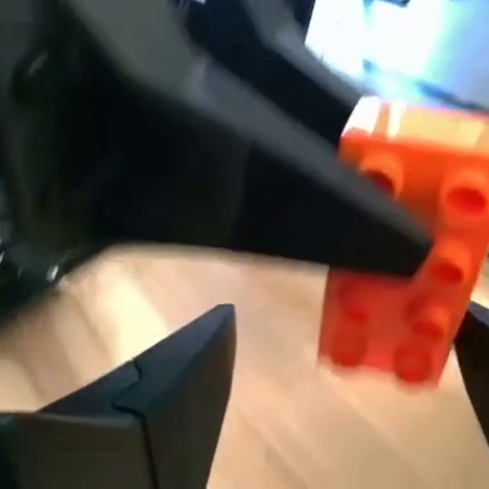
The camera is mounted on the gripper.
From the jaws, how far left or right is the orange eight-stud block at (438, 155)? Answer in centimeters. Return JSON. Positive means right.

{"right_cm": 1.2}

